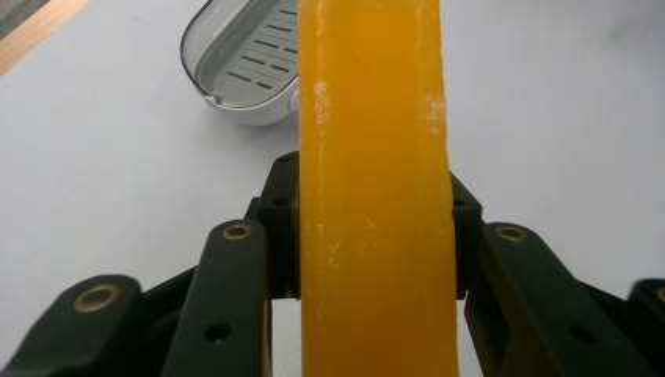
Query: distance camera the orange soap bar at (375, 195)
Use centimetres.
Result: 7.4 cm
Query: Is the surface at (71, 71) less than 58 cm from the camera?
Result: yes
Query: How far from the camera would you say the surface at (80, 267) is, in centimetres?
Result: 23.4 cm
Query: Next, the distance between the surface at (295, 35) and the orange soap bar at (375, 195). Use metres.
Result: 0.201 m
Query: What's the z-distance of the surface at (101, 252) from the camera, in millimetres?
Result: 237 mm
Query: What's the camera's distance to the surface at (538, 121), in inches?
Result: 9.9 in
